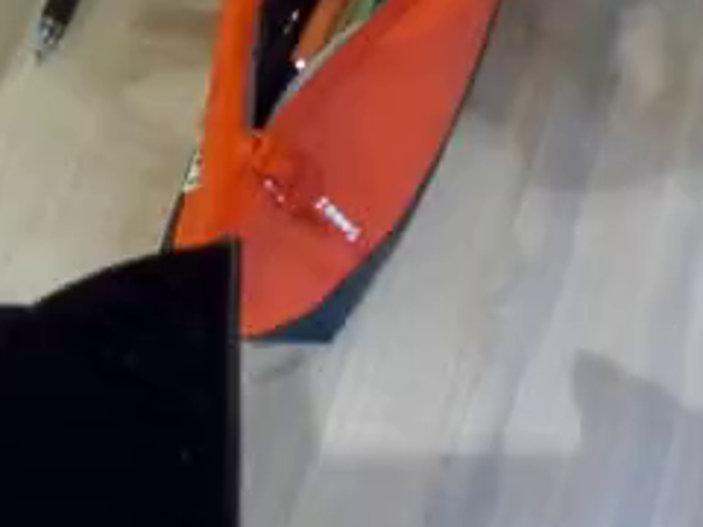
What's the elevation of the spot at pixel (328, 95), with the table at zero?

3.5 inches

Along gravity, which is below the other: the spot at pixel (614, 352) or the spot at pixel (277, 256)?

the spot at pixel (614, 352)

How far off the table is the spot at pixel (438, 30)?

3.2 inches

